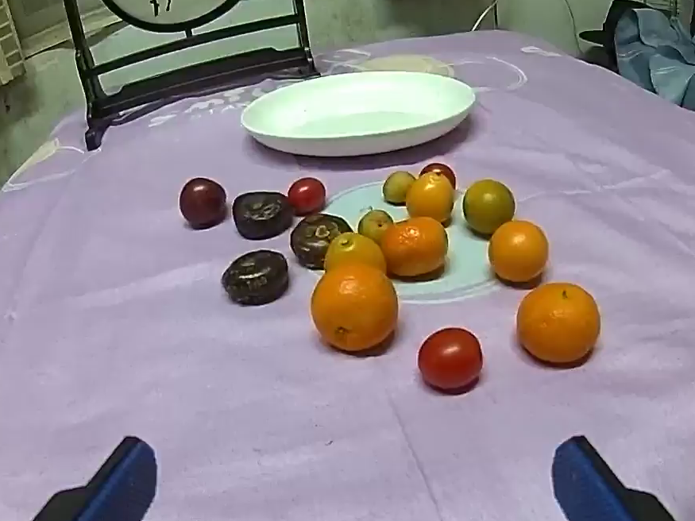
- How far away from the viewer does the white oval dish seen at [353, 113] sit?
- 539 millimeters
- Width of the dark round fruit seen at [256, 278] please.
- 42 millimeters
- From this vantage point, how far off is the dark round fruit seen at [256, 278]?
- 287 millimeters
